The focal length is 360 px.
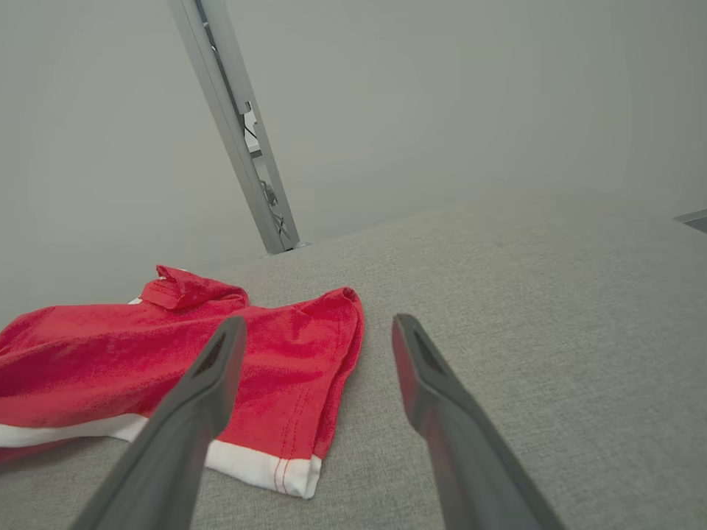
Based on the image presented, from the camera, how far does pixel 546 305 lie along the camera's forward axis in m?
0.241

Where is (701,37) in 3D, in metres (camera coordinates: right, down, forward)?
(0.572, -0.374, 0.650)

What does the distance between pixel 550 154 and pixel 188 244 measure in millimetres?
684

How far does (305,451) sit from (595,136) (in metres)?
0.771

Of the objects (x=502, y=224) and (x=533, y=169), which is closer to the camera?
(x=502, y=224)

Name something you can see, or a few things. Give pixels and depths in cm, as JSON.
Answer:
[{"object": "garment", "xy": [138, 376], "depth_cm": 21.1}]

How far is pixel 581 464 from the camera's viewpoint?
152 mm

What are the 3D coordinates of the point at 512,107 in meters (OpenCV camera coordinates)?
(0.264, -0.263, 0.656)

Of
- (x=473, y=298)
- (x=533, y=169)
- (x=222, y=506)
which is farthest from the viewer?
(x=533, y=169)

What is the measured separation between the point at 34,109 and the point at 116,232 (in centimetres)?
21.7

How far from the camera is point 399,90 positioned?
61.6cm

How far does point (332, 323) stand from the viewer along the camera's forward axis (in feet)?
0.810

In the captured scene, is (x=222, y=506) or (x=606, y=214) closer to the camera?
(x=222, y=506)

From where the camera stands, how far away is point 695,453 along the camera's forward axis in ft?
0.486

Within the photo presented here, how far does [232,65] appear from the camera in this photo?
1.832 feet

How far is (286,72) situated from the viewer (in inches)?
22.67

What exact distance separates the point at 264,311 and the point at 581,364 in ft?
0.616

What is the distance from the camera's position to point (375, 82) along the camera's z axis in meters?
0.603
